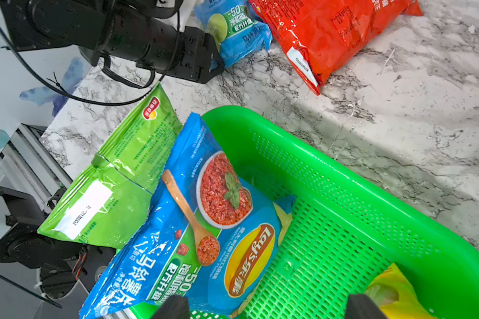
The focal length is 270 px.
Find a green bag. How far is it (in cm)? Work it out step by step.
Pixel: (100, 213)
Endpoints: (76, 242), (176, 116)
Size in the image = √((176 − 76)² + (242 − 116)²) = 161 px
Real size ≈ 14.7 cm
Distance = focal length × real size / size in the image = 270 × 14.7 / 161 = 24.7 cm
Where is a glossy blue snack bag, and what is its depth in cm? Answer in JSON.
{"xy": [214, 270], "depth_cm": 24.8}
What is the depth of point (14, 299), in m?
0.476
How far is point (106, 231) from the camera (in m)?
0.255
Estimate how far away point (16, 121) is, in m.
0.572
